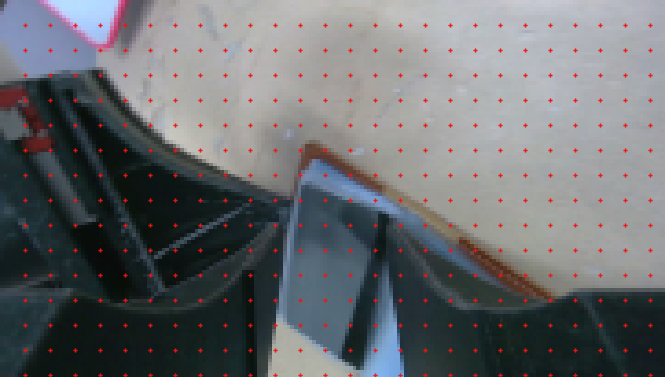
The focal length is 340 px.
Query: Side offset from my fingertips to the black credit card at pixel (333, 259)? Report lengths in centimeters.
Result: Left: 0.1cm.
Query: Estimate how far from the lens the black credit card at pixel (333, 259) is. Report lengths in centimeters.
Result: 17.6cm.
